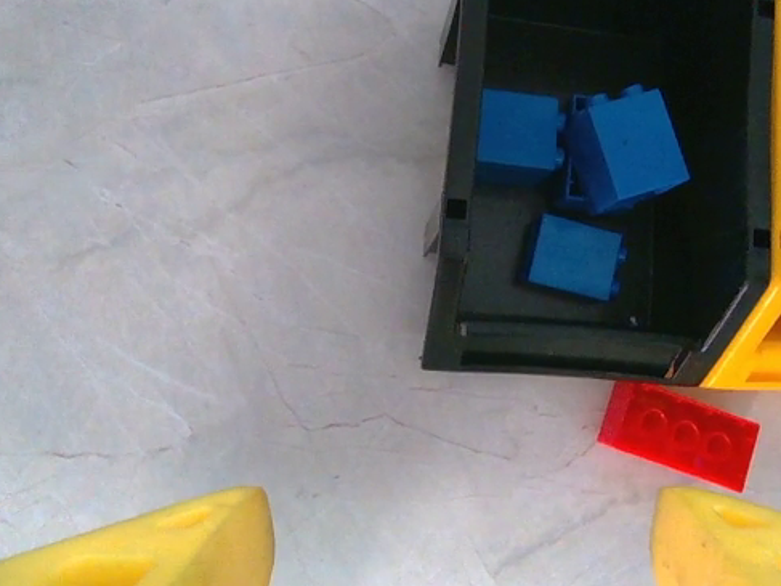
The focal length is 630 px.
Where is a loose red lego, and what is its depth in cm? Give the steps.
Pixel: (679, 432)
Edges: (606, 406), (751, 458)
Span in pixels = √((751 - 606)² + (458 - 406)²) = 154 px
Real span ≈ 6.7 cm
Distance = focal length · real span / span in pixels = 630 · 6.7 / 154 = 27.4 cm
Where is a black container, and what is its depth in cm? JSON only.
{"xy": [451, 217], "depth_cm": 21.2}
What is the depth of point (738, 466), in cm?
27.7
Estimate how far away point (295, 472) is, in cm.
27.1
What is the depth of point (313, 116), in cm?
28.7
